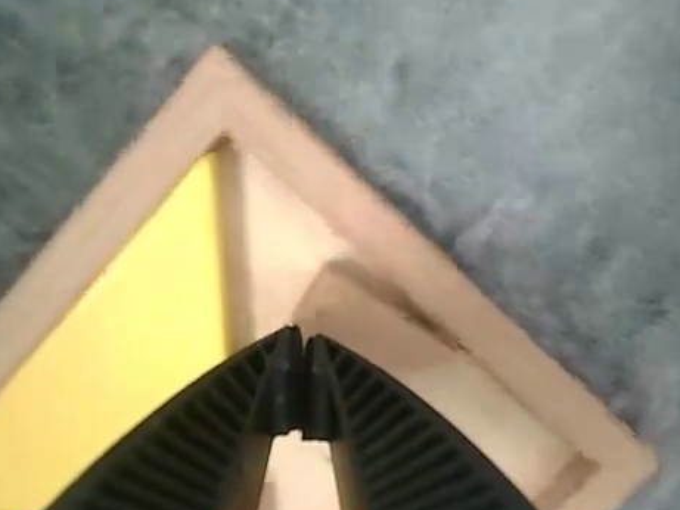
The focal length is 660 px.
Prompt: What is the distance between the camera and the surface at column 24, row 49 in centimetres? Answer in a sentence.
Response: It's 12.3 centimetres away.

Prompt: What is the distance between the camera and the surface at column 14, row 304 in centimetres? Answer in a sentence.
Response: It's 12.8 centimetres away.

Prompt: What is the distance between the camera and the surface at column 494, row 236 in centimetres? Answer in a sentence.
Response: It's 13.4 centimetres away.

